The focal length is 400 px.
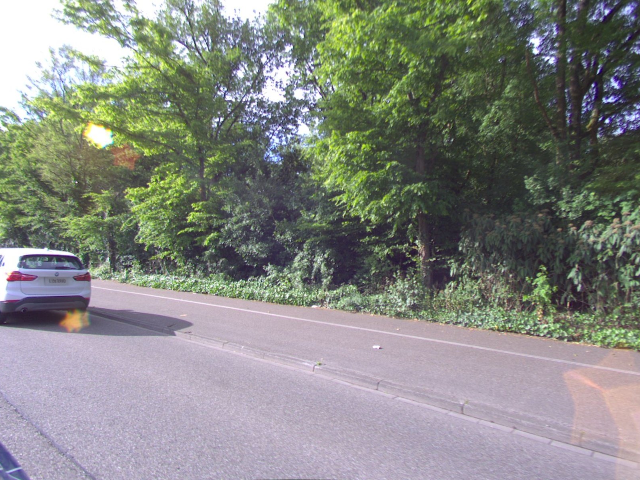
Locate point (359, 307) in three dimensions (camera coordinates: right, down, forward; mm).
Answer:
(949, 1624, 9907)

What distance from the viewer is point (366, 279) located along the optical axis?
12189 mm

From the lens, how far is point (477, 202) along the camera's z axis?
35.4ft

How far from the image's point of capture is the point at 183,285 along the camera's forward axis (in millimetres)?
14673

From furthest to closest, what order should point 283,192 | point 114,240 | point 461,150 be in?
point 114,240
point 283,192
point 461,150

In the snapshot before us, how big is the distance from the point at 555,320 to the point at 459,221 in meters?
3.28

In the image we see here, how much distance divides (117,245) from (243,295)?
39.4 ft

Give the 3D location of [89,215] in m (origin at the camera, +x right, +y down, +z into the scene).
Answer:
(-14.01, -1.48, 23.51)

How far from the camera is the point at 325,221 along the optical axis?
12153mm

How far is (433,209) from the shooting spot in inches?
369

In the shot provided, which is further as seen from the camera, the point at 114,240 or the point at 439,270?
the point at 114,240

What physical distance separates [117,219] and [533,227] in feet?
62.8

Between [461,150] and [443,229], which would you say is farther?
[443,229]

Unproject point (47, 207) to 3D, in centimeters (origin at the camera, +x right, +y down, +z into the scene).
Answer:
(-1578, -184, 2221)

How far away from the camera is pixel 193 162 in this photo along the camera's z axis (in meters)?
15.8

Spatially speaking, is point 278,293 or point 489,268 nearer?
point 489,268

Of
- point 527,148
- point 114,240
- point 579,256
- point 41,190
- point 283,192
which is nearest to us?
point 579,256

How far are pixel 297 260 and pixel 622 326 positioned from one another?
30.0 ft

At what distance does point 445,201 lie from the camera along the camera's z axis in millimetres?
10004

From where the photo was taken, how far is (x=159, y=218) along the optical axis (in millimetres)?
15909

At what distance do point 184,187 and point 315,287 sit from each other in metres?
7.21

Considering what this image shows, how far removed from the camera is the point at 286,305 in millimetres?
11188

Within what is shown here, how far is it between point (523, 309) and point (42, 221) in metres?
28.6
